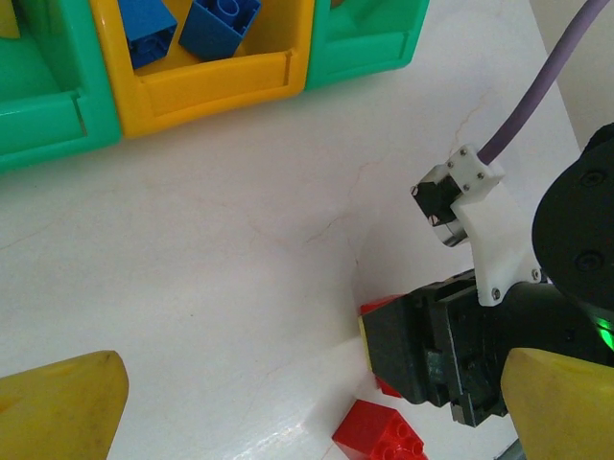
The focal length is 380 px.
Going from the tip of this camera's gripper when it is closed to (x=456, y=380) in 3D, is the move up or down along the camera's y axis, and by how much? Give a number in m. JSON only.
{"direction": "down", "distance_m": 0.034}

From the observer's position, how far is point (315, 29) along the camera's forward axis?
0.22 meters

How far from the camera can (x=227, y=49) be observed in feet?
0.73

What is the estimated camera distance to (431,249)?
325 millimetres

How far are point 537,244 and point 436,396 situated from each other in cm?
12.1

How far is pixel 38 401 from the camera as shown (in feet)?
0.22

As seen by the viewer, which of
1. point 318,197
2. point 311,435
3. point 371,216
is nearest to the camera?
point 311,435

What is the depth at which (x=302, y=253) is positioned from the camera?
25.9 centimetres

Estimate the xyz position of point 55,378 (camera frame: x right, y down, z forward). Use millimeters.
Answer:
(-52, 30, 76)

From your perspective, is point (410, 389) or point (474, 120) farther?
point (474, 120)

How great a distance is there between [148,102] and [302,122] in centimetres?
12.6

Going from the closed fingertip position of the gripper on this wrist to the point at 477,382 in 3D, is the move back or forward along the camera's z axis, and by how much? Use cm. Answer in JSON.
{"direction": "forward", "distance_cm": 8.1}

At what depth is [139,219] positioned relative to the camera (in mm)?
210

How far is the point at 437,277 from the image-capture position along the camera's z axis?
1.057ft

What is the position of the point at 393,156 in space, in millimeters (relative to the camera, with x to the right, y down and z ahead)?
(74, -63, 325)

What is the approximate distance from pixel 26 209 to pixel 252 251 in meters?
0.12

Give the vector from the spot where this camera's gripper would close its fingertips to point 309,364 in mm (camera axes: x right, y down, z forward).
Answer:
(0, 53, 151)

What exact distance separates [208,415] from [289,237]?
11.7cm

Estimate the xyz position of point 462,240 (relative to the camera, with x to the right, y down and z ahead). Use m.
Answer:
(0.081, 0.006, 0.195)

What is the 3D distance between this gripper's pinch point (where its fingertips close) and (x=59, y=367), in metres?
0.06

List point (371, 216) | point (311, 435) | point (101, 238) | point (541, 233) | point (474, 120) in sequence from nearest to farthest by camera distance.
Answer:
point (541, 233) < point (101, 238) < point (311, 435) < point (371, 216) < point (474, 120)

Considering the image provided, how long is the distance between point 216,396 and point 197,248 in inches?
3.33

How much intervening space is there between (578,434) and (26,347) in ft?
0.69

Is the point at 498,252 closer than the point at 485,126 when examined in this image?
Yes

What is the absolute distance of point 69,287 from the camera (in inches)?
7.34

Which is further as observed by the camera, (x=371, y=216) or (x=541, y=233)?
(x=371, y=216)

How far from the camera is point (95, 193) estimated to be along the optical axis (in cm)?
20.1
